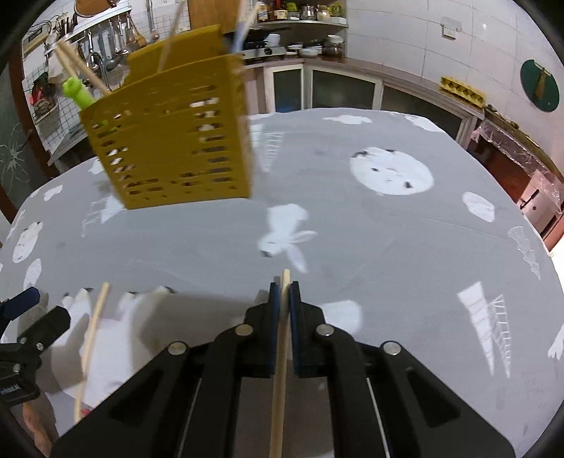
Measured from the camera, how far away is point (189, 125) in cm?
14.4

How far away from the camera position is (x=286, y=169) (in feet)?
0.737

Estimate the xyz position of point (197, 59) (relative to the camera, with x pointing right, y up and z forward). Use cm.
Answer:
(-8.5, 17.2, 15.4)

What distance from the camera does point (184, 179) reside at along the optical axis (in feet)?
0.601

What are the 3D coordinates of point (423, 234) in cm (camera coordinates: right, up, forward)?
(12.6, -0.3, 16.6)

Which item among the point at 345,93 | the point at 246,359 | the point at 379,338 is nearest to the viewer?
the point at 246,359

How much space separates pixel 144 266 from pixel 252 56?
4.208 ft

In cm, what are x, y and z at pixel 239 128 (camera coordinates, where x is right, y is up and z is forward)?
(-3.4, 8.1, 15.3)

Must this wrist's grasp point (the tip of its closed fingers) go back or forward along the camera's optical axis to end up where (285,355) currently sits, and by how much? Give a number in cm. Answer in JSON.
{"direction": "back", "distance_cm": 2.2}

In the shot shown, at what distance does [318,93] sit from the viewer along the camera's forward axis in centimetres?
122.5

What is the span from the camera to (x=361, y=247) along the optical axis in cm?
16.1

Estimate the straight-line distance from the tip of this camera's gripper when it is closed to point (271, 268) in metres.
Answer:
0.027

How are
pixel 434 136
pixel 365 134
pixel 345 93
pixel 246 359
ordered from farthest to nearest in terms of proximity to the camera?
pixel 345 93
pixel 434 136
pixel 365 134
pixel 246 359

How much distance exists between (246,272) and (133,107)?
16.1cm

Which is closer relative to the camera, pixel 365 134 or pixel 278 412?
pixel 278 412

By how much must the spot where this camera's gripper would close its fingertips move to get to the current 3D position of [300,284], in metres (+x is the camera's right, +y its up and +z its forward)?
(0.011, 0.000, 0.015)

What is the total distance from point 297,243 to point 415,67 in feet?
5.643

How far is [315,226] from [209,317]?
0.107 meters

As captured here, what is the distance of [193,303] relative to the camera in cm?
13.6

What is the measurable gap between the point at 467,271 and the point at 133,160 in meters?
0.319

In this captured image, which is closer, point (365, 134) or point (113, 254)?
point (113, 254)

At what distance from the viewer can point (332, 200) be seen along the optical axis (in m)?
0.194

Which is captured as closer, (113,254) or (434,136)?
(113,254)

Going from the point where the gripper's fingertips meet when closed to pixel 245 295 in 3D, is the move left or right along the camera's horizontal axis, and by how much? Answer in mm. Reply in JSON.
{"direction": "left", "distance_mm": 26}

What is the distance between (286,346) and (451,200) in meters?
0.232

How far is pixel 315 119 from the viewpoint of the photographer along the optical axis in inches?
11.90

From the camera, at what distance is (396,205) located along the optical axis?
0.188 meters
